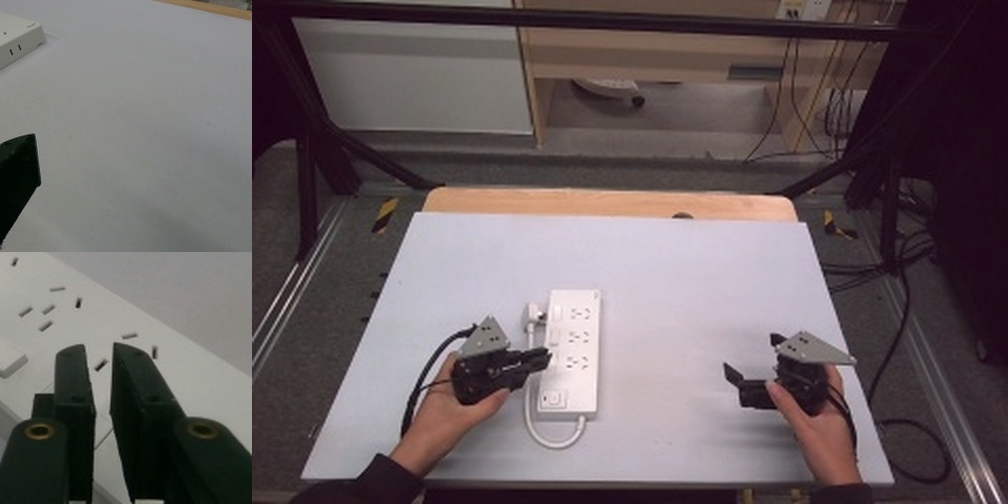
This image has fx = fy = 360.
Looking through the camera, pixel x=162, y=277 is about 0.24 m away.
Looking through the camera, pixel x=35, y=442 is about 0.07 m away.
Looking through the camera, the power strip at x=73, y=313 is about 0.16 m away.
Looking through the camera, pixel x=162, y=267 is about 0.24 m away.
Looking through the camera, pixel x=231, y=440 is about 0.07 m away.
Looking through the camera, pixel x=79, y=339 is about 0.16 m away.
